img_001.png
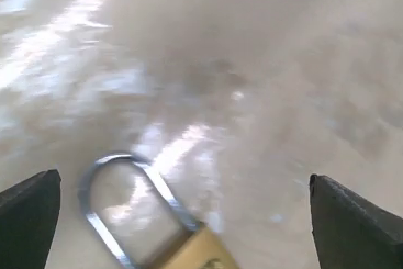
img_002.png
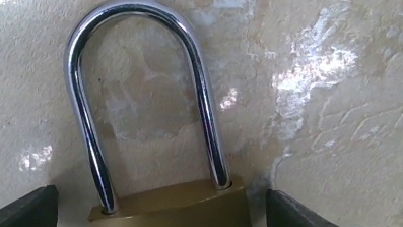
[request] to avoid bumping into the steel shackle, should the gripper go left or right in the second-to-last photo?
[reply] right
